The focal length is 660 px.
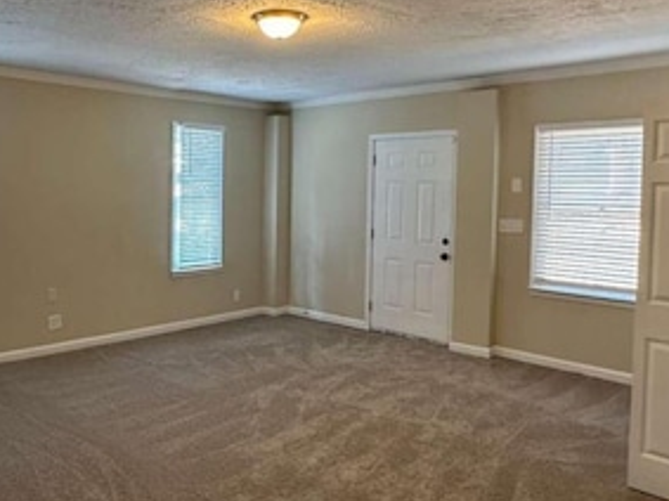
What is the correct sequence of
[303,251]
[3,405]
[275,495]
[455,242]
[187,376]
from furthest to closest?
[303,251]
[455,242]
[187,376]
[3,405]
[275,495]

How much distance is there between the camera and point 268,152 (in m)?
7.44

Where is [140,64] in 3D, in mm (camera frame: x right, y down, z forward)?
(-1522, -1449, 4921)

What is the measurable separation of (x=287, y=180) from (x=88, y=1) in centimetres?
440

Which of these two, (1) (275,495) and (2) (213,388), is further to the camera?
(2) (213,388)

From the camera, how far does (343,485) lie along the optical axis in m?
3.42

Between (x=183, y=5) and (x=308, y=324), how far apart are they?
4.30 meters

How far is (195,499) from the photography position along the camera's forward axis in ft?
10.3

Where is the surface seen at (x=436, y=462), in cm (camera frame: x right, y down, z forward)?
(51, 112, 379)

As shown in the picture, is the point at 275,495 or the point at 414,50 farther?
the point at 414,50

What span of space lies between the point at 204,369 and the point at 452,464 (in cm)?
223

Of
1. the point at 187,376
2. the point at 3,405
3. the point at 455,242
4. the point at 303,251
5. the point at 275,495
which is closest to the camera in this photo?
the point at 275,495

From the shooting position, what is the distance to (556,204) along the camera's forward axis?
576 centimetres

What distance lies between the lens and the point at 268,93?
21.8 ft

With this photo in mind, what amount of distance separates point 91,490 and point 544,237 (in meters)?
4.15

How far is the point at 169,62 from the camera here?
4841 millimetres

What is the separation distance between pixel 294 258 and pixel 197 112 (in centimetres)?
204

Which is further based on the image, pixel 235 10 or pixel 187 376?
pixel 187 376

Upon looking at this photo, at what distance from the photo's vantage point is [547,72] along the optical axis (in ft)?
18.5

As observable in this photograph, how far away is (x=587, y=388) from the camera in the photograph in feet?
17.5

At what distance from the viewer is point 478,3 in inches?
142

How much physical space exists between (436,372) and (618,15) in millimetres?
2897

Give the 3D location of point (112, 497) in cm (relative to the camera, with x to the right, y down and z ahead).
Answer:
(-107, 117, 310)
